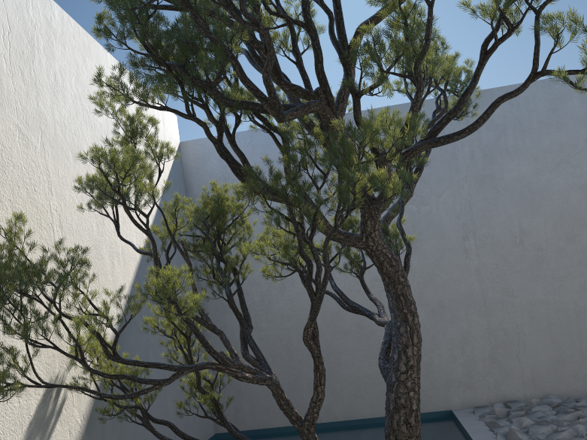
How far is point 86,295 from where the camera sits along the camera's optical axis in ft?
8.55

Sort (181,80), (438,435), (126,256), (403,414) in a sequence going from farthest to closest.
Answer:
1. (438,435)
2. (126,256)
3. (403,414)
4. (181,80)

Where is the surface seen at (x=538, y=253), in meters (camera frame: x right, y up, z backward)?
(2.12, -0.30, -5.84)

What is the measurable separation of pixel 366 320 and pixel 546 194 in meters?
1.89

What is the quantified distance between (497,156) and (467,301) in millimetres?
1296

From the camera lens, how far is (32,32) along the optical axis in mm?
3637

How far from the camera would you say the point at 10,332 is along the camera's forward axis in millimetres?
2219

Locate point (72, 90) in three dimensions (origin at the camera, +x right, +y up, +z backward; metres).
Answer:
(-1.32, 0.77, -4.04)

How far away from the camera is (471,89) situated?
2435 mm

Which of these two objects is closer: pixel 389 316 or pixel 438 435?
pixel 438 435

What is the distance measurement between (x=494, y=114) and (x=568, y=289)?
1.64 m

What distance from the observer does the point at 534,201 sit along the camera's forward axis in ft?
19.3

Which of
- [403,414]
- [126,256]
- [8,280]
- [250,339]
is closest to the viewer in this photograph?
[8,280]

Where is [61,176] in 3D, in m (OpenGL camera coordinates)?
(-1.28, 0.24, -3.67)

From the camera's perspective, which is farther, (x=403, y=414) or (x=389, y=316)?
(x=389, y=316)

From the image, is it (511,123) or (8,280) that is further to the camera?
(511,123)

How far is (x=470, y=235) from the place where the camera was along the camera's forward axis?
593 cm

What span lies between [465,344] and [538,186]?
1.51 metres

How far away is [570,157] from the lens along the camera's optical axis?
5908mm

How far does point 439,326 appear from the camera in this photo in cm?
586

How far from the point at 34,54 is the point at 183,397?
9.26ft

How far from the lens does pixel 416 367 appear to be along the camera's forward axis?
117 inches

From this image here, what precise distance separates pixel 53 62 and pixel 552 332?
14.7 ft
